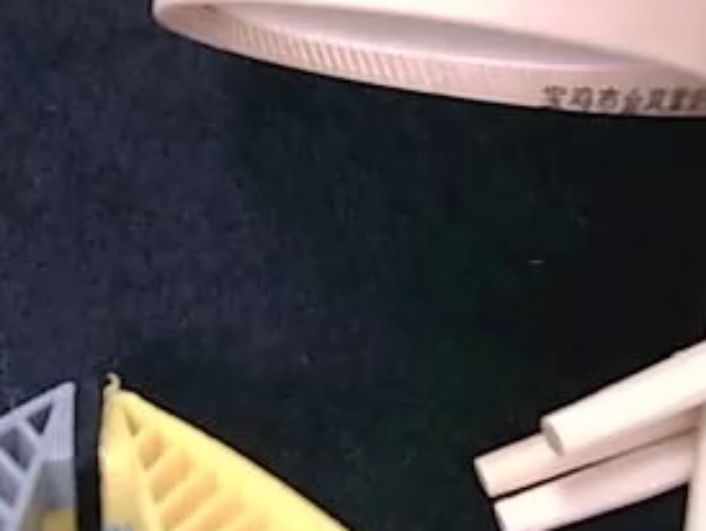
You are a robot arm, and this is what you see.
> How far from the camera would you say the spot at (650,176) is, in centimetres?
16.3
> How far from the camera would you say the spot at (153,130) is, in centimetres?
15.9
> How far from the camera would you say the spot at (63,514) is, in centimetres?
12.9
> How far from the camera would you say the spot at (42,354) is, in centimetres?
15.7
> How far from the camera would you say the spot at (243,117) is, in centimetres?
16.1
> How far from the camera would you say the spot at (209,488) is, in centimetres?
12.1
